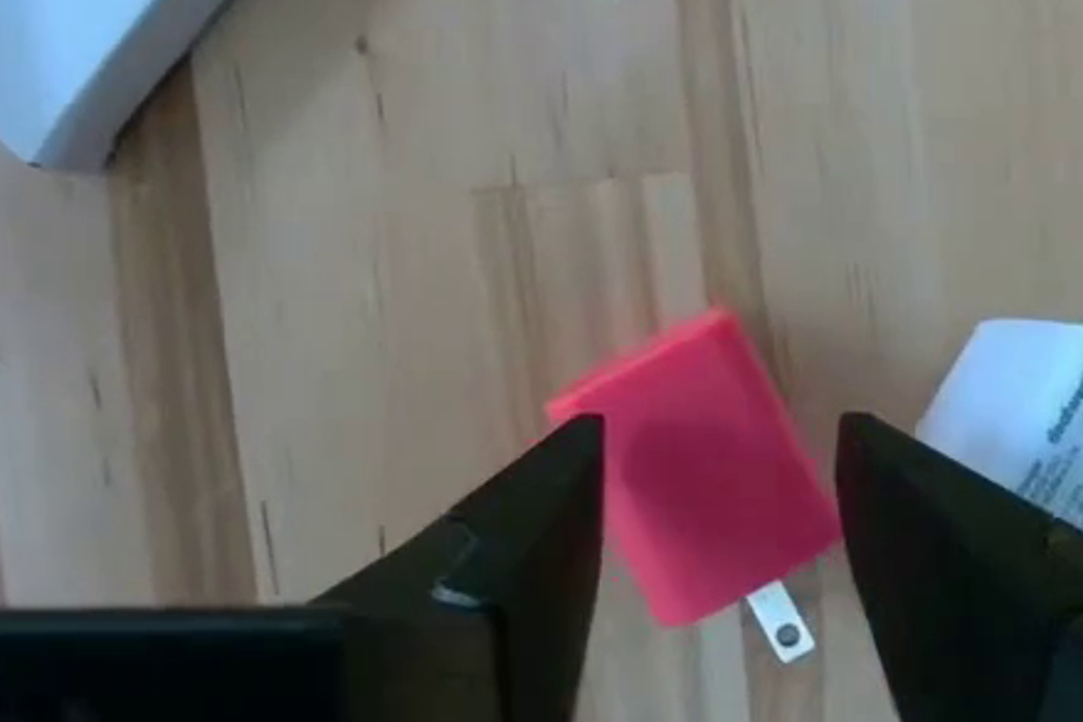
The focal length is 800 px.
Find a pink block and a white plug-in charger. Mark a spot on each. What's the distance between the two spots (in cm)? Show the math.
Pink block: at (696, 466), depth ≈ 11.5 cm
White plug-in charger: at (1071, 432), depth ≈ 11.3 cm
Difference across the image ≈ 5.3 cm
Depth difference = 11.5 - 11.3 = 0.2 cm
Straight-line distance = sqrt(difference across the image^2 + depth difference^2) = sqrt(5.3^2 + 0.2^2) = 5.3 cm
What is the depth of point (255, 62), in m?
0.143
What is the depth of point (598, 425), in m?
0.100
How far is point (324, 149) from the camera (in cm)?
14.5
